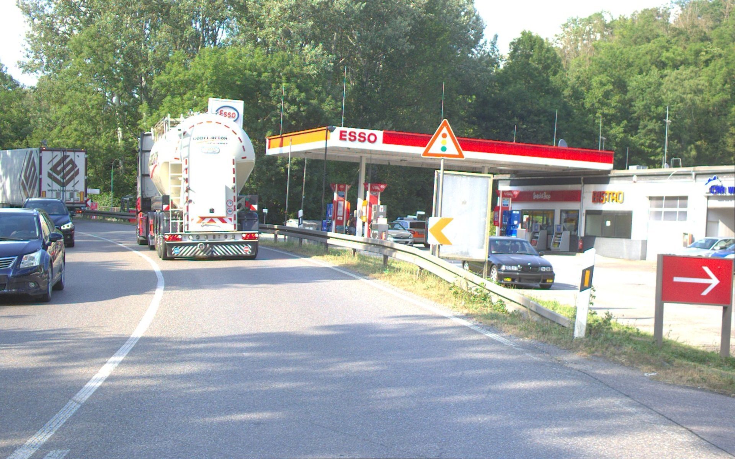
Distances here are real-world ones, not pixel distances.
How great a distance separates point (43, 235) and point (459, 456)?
15.0 m

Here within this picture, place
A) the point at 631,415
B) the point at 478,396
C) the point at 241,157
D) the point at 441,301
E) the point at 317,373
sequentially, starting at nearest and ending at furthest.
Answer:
the point at 631,415
the point at 478,396
the point at 317,373
the point at 441,301
the point at 241,157

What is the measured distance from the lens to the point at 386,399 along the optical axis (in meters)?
10.4

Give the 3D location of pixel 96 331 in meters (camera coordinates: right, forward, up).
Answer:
(-3.24, 15.85, -1.28)

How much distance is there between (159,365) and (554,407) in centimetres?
427

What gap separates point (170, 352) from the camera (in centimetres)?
1358

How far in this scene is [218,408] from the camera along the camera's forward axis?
32.7ft

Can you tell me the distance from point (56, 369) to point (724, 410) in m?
6.02

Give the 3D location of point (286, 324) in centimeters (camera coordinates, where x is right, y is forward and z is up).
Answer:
(-100, 1661, -126)

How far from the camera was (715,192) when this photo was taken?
2352 inches

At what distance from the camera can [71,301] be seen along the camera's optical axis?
2055cm

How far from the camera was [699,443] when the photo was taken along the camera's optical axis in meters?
8.63

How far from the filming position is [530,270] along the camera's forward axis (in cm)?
3542

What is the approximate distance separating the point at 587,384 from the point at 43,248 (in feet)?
39.1

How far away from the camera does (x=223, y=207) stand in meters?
33.2

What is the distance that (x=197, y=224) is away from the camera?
3285 cm

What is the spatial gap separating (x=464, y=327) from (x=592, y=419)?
6.57 metres

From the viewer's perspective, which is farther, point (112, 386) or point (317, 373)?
point (317, 373)

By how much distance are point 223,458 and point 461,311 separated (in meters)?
10.7

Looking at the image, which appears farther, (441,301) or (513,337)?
(441,301)

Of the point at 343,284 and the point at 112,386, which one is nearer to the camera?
the point at 112,386

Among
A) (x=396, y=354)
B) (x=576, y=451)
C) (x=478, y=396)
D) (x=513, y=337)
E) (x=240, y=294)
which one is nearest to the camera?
(x=576, y=451)

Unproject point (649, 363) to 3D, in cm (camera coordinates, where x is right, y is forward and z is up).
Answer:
(283, 1306, -137)
